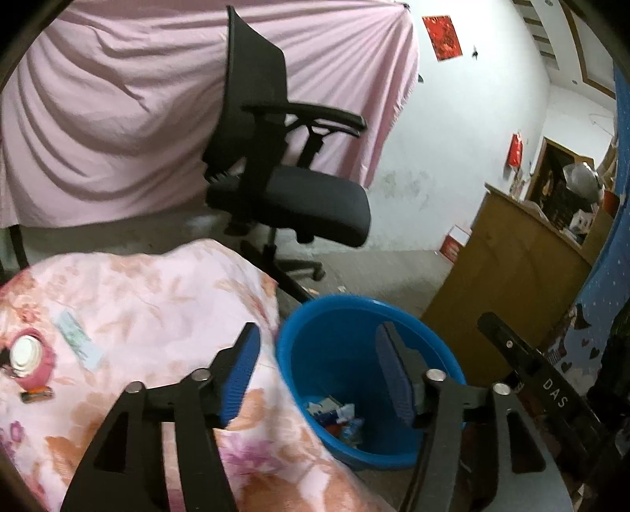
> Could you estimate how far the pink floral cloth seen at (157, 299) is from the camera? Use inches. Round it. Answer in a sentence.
The range from the camera to the pink floral cloth seen at (157, 299) is 7 in.
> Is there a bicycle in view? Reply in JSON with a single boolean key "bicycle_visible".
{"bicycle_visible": false}
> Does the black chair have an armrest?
Yes, it does.
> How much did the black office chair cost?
I can't tell the chair's price from the photo.
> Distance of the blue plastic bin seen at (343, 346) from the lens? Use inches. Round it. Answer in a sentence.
Judging by eye, the blue plastic bin seen at (343, 346) is 16 in from the camera.
